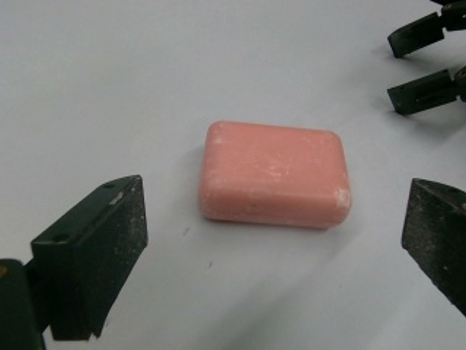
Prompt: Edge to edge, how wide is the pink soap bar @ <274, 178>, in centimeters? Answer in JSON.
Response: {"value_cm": 7.3}

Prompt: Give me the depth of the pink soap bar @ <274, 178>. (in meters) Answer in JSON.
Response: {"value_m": 0.155}

